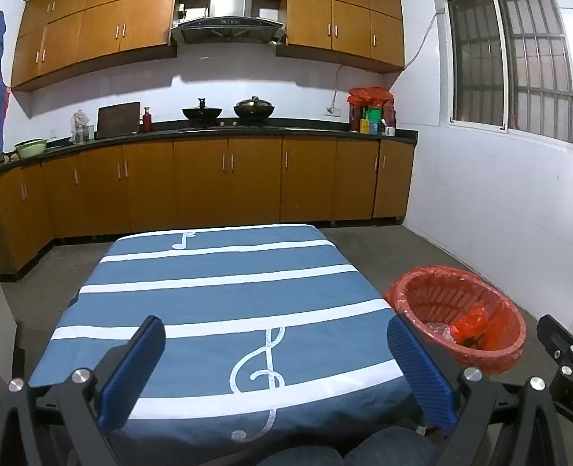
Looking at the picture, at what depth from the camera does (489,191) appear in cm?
138.9

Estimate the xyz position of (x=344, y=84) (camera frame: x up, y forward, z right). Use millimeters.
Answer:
(1437, 2300, 567)

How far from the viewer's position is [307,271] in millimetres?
518

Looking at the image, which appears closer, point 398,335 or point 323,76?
point 398,335

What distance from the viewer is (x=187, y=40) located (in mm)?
1743

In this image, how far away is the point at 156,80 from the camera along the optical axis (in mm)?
1892

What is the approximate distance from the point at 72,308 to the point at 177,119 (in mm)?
2133

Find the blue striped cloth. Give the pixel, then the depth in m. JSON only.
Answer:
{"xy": [217, 304], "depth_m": 0.406}

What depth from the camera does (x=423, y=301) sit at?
0.523 meters

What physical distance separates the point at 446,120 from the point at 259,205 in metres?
1.639

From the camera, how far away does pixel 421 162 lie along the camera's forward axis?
2.040 meters

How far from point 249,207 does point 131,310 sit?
161.3cm

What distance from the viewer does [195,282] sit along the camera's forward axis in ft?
1.511

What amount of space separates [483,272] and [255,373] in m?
1.808

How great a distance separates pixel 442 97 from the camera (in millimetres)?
1686

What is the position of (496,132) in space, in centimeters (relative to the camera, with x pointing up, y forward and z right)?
(65.9, 125.8, 135.4)

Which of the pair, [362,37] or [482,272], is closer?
[482,272]

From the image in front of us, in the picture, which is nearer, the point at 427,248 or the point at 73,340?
the point at 73,340
